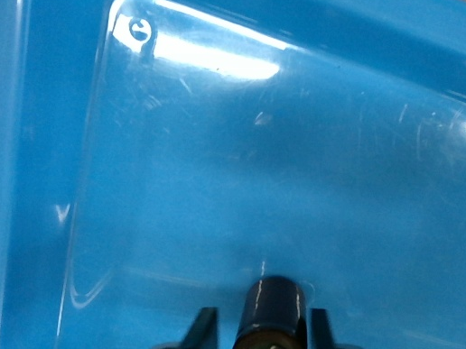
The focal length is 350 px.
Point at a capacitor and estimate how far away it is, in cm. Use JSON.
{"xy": [270, 346], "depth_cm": 13.7}
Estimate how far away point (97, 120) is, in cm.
14.9
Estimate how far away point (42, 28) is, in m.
0.12
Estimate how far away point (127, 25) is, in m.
0.14
